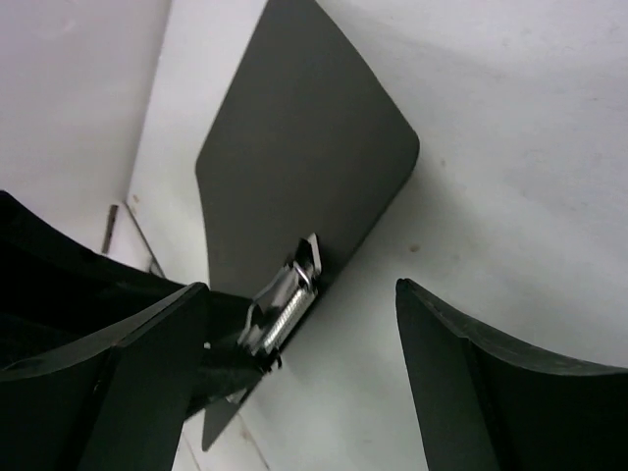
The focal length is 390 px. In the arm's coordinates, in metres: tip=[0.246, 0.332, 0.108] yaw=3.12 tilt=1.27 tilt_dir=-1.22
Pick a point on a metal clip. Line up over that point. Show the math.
Metal clip: at (292, 287)
Going straight down, the gripper lands at: (302, 288)
Gap right in the image ≈ -0.006 m
Gap up in the image ≈ 0.001 m
Image right, in the arm's axes = (cos(yaw), sin(yaw)) = (cos(3.12), sin(3.12)) = (-1.000, 0.022)
Image up, in the arm's axes = (-sin(yaw), cos(yaw)) = (-0.022, -1.000)
Move = gap right × image right + gap up × image up = -0.006 × (-1.000, 0.022) + 0.001 × (-0.022, -1.000) = (0.006, -0.001) m
Goal = tip + move = (0.246, 0.332) + (0.006, -0.001) = (0.252, 0.331) m
Length of the move = √(0.006² + (-0.001)²) = 0.006 m
Lined up before moving (within 0.02 m)? 0.006 < 0.02, so yes
